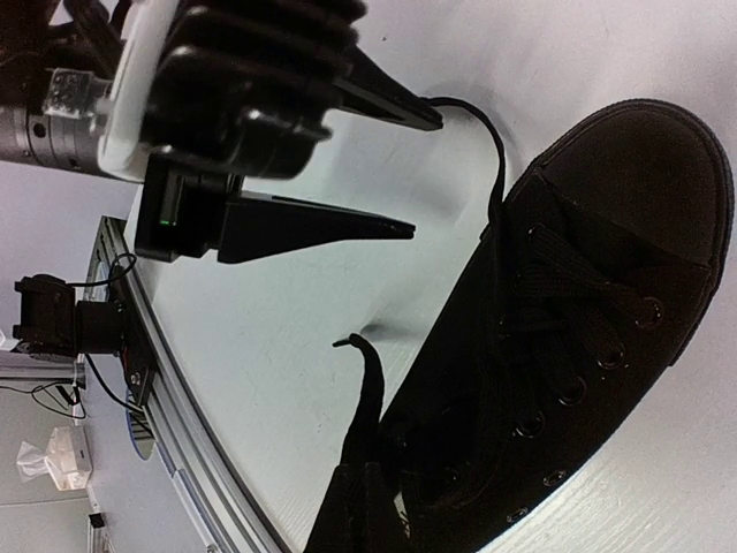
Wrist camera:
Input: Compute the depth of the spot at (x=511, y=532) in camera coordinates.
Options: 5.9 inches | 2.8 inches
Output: 5.9 inches
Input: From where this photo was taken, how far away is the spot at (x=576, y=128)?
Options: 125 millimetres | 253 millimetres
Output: 125 millimetres
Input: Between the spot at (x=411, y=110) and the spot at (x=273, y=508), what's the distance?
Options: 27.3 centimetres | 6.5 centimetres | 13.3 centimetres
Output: 27.3 centimetres
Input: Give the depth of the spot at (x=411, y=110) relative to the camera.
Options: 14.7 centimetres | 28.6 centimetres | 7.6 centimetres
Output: 14.7 centimetres
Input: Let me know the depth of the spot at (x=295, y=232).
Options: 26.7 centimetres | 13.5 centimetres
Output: 13.5 centimetres
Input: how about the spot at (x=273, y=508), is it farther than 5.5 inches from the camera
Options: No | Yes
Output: Yes
